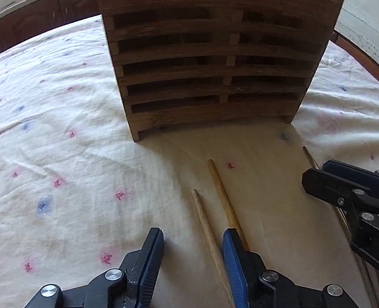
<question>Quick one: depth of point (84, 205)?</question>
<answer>Approximately 0.130 metres</answer>
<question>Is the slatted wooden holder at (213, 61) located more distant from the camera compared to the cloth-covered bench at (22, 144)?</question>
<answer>No</answer>
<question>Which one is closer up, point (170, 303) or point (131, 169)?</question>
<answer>Point (170, 303)</answer>
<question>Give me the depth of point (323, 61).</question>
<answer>Approximately 0.279 metres</answer>
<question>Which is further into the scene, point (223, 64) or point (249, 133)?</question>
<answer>Point (249, 133)</answer>
